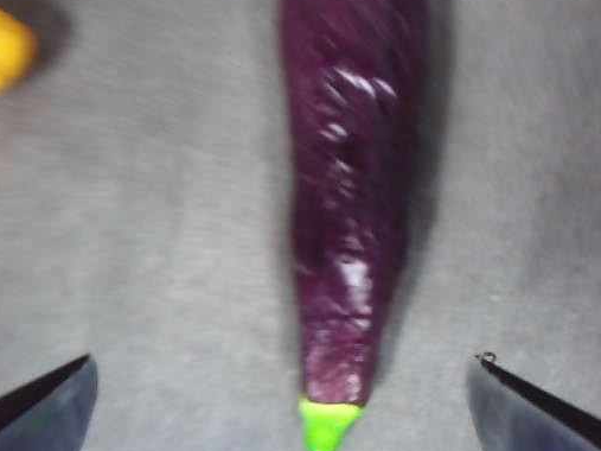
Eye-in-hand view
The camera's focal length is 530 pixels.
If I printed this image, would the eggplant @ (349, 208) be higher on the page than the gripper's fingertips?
yes

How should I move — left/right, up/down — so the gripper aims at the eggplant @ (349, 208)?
0.7 inches to the right / 1.3 inches up

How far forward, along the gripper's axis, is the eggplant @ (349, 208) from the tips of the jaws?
~1.2 inches

